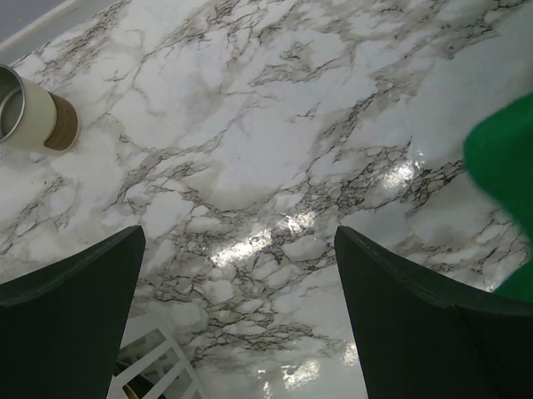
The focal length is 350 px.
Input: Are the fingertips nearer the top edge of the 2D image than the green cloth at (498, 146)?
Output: no
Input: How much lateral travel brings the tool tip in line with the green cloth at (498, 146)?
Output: right: 21.6 cm
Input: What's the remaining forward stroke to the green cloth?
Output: approximately 13.4 cm
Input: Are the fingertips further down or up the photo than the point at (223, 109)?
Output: down
